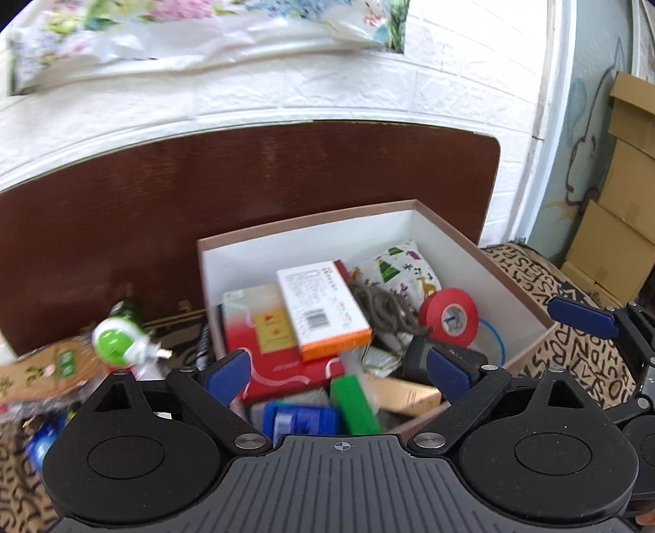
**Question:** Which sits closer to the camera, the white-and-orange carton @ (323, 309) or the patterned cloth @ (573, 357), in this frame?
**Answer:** The white-and-orange carton

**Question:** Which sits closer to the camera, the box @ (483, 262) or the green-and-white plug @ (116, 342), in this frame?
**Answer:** The green-and-white plug

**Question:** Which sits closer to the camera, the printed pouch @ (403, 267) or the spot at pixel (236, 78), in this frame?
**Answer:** The spot at pixel (236, 78)

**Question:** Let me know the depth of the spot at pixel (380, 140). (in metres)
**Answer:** About 0.364 m

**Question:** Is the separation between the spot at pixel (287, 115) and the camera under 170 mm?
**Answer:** No

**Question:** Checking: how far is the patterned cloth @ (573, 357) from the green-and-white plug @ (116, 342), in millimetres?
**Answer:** About 622 mm

